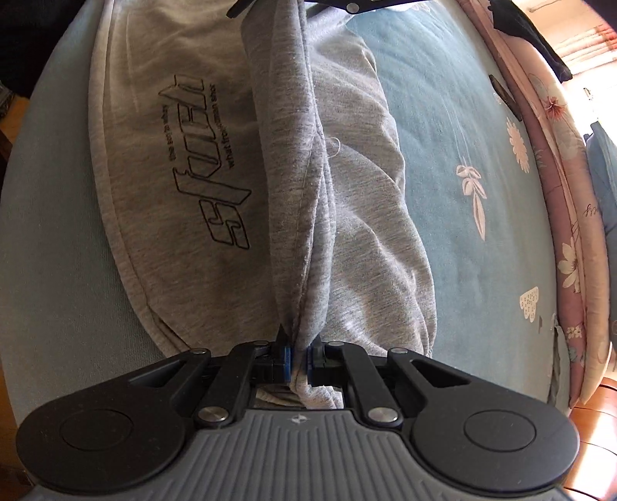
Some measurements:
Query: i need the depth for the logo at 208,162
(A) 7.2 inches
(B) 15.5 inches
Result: A
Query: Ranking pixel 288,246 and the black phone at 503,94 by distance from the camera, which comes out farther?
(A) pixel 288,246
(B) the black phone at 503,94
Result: B
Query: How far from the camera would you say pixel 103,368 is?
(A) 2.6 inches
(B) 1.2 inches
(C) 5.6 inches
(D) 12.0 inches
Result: C
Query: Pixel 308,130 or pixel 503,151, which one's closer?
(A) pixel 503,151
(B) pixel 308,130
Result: B
